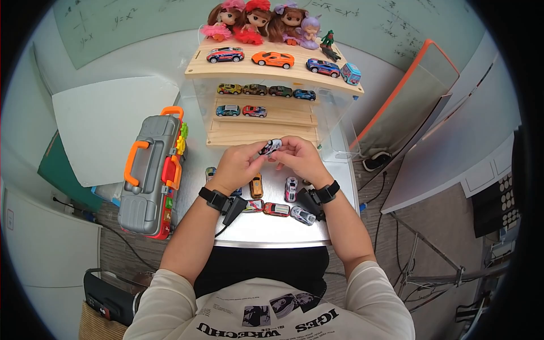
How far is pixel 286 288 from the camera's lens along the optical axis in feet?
1.08

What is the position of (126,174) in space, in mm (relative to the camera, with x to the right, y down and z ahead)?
(-251, 8, 254)

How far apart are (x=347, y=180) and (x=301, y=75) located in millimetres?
345

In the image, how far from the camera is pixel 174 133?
343mm

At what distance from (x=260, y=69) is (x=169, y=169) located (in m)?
0.26

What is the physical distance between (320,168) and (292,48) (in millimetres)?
270

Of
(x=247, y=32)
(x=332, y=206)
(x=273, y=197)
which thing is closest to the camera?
(x=247, y=32)

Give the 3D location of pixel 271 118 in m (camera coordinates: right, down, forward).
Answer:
(0.028, -0.144, 0.467)

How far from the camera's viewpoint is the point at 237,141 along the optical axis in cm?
46.8

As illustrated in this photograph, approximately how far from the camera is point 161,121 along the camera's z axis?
33.1cm

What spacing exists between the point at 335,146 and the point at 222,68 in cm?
41.4

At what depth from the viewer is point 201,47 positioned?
0.28 m

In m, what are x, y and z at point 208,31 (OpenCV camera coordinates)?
(-0.107, -0.282, 0.258)

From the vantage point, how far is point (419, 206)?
4.238 ft

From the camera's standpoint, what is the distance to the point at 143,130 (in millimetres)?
319

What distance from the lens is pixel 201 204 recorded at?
33.6 cm

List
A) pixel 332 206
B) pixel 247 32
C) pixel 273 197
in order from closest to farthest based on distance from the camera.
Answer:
1. pixel 247 32
2. pixel 332 206
3. pixel 273 197

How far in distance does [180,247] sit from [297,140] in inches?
13.16

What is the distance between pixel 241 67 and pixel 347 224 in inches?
15.12

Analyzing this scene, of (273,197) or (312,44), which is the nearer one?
(312,44)

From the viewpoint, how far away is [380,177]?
1.35 m
